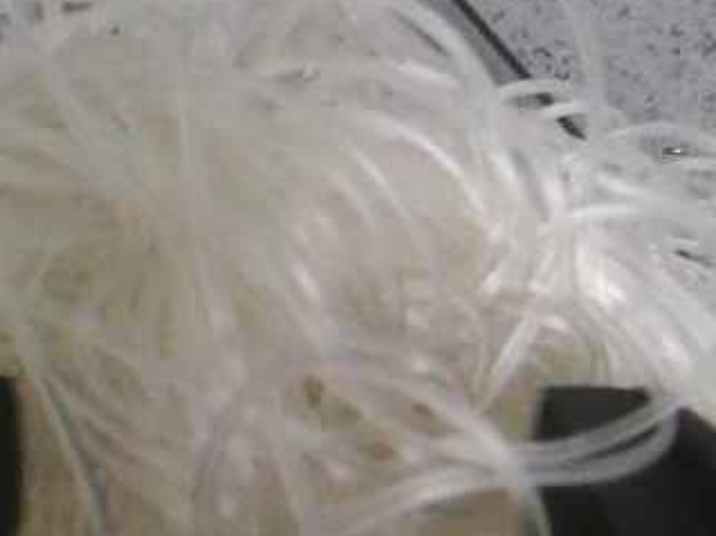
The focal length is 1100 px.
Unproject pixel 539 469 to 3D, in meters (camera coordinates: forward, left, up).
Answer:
(0.101, -0.016, -0.018)

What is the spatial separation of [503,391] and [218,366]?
0.031 metres

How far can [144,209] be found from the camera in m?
0.114

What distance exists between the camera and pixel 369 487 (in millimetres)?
105

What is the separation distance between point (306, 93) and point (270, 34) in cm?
1.0

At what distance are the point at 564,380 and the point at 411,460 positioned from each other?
24 millimetres

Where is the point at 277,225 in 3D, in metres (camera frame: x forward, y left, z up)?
(0.114, 0.008, 0.004)

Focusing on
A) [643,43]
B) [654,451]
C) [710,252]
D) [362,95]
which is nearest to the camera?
[654,451]

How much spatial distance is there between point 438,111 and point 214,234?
0.096 feet

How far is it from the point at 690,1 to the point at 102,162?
16.6cm

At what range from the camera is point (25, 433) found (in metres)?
0.111

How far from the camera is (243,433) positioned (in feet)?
0.348

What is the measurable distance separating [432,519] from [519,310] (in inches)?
1.01

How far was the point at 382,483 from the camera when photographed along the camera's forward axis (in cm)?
10.5

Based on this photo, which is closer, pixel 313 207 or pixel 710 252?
pixel 313 207

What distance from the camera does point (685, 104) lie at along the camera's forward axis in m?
0.236

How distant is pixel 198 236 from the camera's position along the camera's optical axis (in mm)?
113

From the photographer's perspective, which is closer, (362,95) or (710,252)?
(362,95)

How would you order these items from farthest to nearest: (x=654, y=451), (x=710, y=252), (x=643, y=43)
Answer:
(x=643, y=43) → (x=710, y=252) → (x=654, y=451)

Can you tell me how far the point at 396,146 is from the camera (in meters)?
0.119

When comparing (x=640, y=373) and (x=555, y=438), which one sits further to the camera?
(x=640, y=373)

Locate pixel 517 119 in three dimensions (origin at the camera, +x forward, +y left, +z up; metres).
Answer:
(0.126, -0.018, 0.017)

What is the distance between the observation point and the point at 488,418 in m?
0.115
